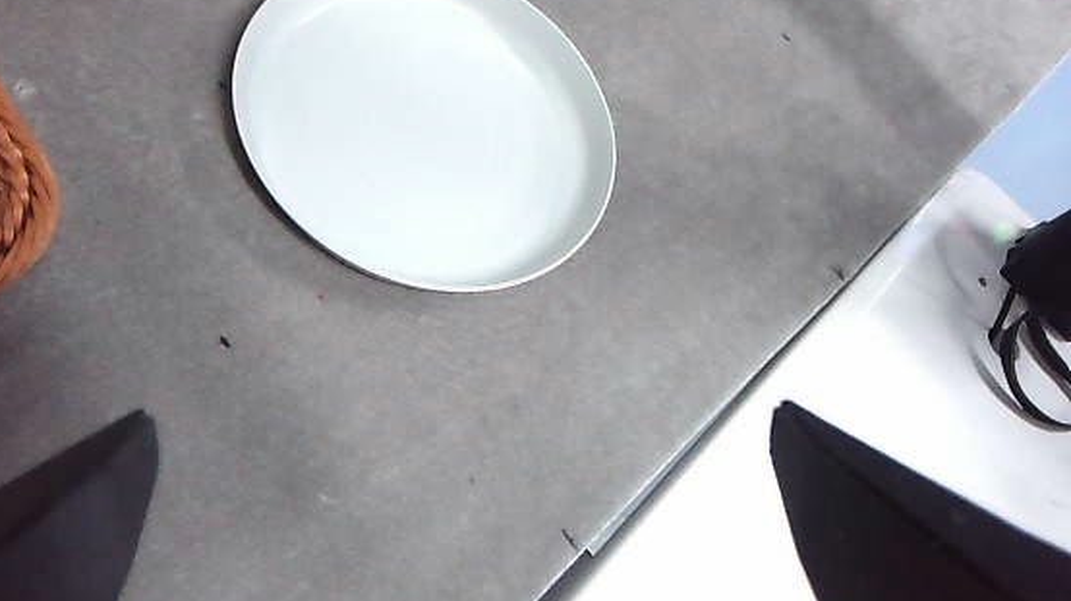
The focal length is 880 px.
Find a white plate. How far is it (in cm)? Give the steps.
Position in the image: (424, 122)
Opposite edges: (244, 33), (602, 212)
Apparent span = sqrt((602 - 244)^2 + (212 - 33)^2) = 400 px
Real span ≈ 18.7 cm
Distance from the camera = focal length * real span / apparent span = 880 * 18.7 / 400 = 41.1 cm
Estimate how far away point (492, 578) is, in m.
0.341
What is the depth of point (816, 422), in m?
0.113
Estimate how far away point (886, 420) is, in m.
0.440
